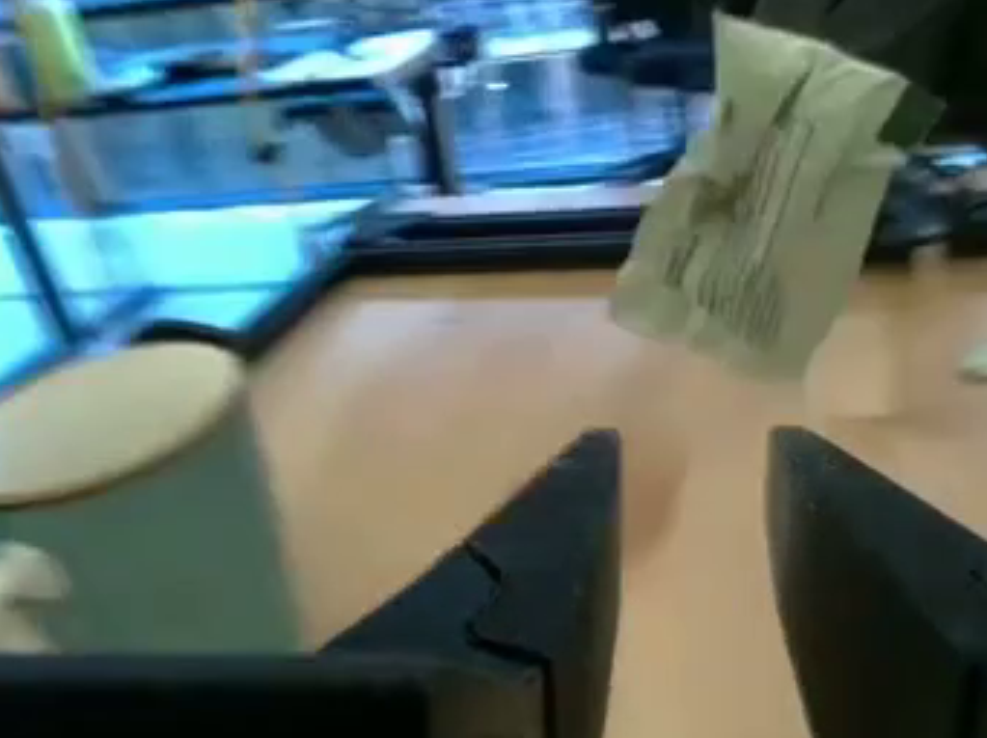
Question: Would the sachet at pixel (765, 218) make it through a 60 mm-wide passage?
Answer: Yes

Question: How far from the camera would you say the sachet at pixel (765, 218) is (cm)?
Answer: 13.0 cm

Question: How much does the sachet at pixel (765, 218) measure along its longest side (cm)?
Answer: 4.9 cm

